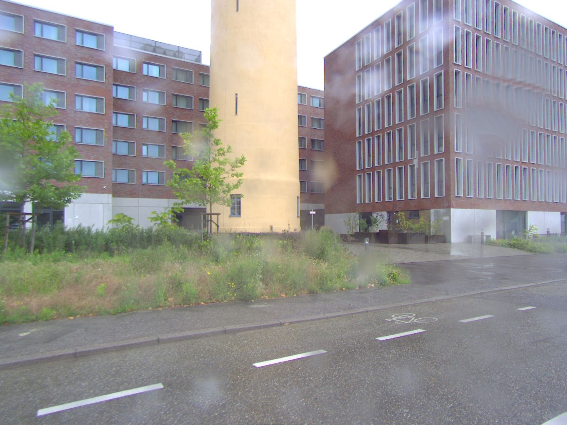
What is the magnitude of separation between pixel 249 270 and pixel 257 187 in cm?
2167

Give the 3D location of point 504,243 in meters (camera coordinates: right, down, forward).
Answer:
(15.15, 2.06, 24.27)

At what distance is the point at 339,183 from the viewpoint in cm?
3930

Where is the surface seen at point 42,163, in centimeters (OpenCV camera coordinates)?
(-802, -156, 1143)

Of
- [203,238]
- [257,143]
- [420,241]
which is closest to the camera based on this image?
[203,238]

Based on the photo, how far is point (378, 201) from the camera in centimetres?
3414

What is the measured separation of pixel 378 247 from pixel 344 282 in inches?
195

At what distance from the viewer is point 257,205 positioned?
29.7 meters

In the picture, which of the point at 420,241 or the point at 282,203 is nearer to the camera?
the point at 420,241

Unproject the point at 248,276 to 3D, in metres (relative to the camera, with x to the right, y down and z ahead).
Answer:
(-0.79, 1.41, 7.97)

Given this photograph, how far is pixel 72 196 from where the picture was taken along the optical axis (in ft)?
40.0

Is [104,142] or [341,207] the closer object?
[104,142]

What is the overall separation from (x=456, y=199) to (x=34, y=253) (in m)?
27.7

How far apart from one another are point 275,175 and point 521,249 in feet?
60.1

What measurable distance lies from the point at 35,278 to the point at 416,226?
2520 centimetres

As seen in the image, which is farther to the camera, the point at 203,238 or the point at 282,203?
the point at 282,203

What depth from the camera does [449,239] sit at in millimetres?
27451

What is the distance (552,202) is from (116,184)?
45.2 m

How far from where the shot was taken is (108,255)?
11900 mm

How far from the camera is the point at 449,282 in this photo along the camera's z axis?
32.6 feet

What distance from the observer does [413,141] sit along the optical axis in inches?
1201

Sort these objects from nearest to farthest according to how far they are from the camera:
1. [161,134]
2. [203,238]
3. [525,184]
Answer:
[203,238]
[525,184]
[161,134]

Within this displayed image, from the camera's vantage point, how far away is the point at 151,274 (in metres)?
7.65
